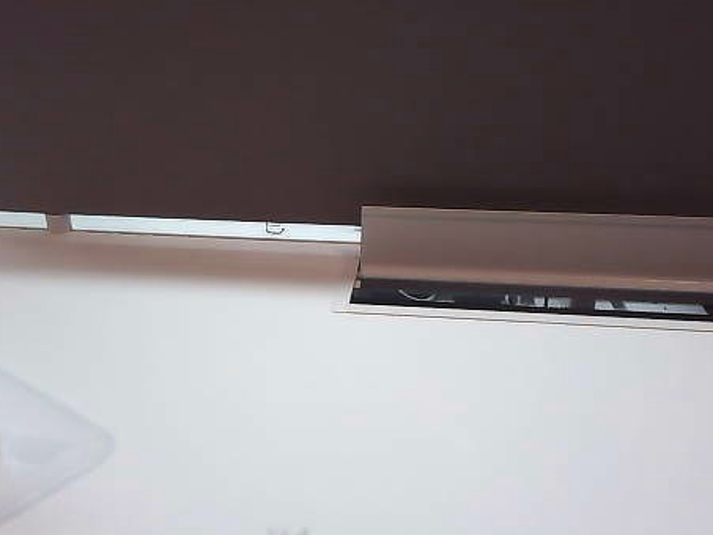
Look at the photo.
> What's the as-the-crow-flies distance from the surface at (625, 367) to the surface at (625, 47) in centimeters? Answer in JSON.
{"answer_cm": 25.8}
> what's the real distance the surface at (150, 44) to the surface at (244, 189)
Report lengths in centimeters. Answer in JSON.
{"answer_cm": 14.9}
> Give the depth of the surface at (372, 524) relative to the camera. Report lengths in centimeters. Answer in JSON.
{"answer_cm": 35.7}
> please estimate depth for the surface at (244, 189)
Report lengths in centimeters. Answer in JSON.
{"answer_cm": 67.6}
> Could you check which is nearer to the camera, the surface at (625, 47) or the surface at (107, 425)? Answer in JSON.
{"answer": "surface at (107, 425)"}
> Verify: the surface at (400, 68) has smaller depth from the camera than the surface at (625, 367). Answer in JSON.
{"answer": false}
> Let me know the depth of the surface at (150, 44). Report lengths in centimeters. Answer in JSON.
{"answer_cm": 62.9}
> how far away is the surface at (372, 524) from the surface at (400, 68)
Report lengths in centimeters. Answer in JSON.
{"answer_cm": 39.1}
